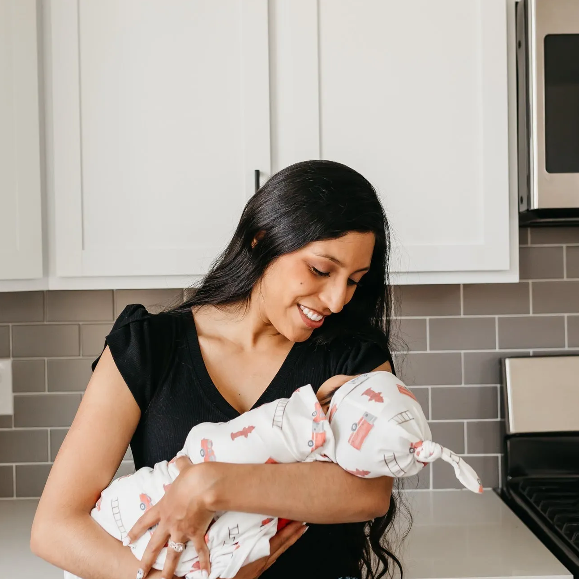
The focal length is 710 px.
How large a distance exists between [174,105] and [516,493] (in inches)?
49.5

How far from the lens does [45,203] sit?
1.55 meters

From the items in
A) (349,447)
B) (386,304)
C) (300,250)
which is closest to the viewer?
(349,447)

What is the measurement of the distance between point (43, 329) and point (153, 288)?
418 mm

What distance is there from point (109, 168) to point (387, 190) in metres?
0.60

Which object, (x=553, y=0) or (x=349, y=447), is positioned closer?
(x=349, y=447)

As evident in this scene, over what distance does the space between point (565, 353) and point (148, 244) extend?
45.0 inches

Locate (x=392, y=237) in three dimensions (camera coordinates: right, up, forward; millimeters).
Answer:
(224, 114, 1543)

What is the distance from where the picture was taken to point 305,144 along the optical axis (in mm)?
1531

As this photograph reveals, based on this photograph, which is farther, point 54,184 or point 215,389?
point 54,184

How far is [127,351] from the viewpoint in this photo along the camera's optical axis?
113 cm

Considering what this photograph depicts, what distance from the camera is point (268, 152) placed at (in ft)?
5.01

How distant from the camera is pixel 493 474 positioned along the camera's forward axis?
193 cm

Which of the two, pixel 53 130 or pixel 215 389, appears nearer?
pixel 215 389

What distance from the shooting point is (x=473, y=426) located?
1.93 metres

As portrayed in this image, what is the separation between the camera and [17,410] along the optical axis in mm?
1911

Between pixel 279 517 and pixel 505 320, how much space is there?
1144 mm

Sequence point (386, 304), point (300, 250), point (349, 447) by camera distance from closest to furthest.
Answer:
point (349, 447) < point (300, 250) < point (386, 304)

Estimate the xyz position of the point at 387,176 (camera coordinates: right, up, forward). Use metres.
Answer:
(0.21, 0.25, 1.54)

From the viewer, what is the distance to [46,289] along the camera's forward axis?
5.61 ft

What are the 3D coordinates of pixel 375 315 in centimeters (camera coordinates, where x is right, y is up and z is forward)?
(16, -5, 130)

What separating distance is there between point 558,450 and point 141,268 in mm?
1150

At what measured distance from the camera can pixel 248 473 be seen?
939mm
